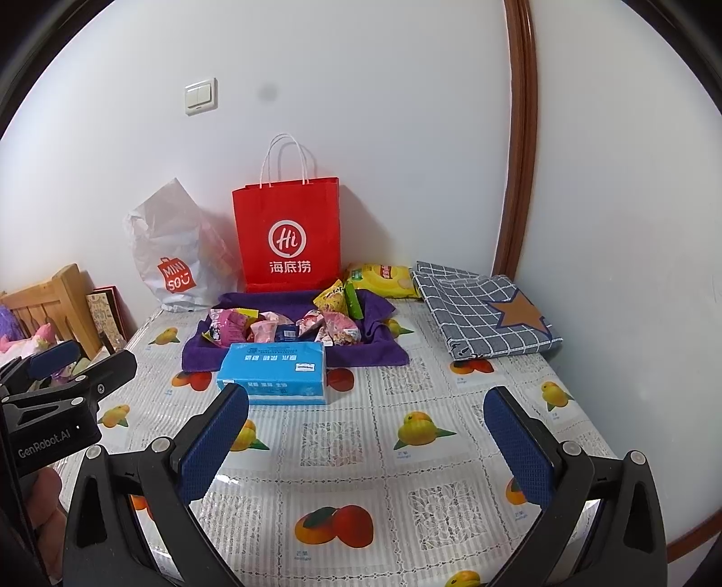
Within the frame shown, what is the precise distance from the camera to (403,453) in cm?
31.0

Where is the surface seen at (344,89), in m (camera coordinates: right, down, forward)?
(-0.050, -0.494, 0.487)

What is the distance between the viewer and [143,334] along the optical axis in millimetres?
502

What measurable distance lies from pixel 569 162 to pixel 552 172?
7.0 centimetres

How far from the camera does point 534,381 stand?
1.343ft

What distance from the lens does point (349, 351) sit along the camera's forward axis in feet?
1.455

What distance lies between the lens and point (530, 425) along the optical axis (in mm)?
75

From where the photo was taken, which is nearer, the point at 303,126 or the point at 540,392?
the point at 540,392

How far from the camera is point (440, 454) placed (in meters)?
0.305

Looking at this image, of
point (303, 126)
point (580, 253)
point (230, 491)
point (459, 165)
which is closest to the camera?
point (230, 491)

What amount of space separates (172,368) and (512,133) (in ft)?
3.097

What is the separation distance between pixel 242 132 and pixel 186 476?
2.265 feet

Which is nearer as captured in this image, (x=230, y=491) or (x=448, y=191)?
(x=230, y=491)

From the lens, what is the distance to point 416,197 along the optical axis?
650mm

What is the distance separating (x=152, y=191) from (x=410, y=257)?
0.751 m

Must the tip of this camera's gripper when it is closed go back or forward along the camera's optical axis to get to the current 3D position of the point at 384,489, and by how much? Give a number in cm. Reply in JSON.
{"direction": "forward", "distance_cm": 13.8}

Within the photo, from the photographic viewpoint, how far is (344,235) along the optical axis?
2.249 feet

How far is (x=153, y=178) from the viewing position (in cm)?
52.2

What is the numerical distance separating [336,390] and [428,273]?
16.08 inches

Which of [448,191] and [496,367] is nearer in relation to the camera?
[496,367]

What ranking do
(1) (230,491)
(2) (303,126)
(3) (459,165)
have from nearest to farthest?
(1) (230,491) → (2) (303,126) → (3) (459,165)

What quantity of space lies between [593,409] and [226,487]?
2.055 feet

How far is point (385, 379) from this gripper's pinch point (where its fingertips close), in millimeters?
314

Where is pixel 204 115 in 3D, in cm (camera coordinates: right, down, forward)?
(-39.2, -46.4, 46.6)

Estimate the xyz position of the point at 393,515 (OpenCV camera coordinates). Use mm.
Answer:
(29, 225, 239)

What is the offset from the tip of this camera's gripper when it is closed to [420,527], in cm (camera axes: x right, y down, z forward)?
(5.7, 19.8, 9.6)

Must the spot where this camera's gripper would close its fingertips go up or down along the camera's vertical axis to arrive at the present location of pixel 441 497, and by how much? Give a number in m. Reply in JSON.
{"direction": "down", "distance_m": 0.179}
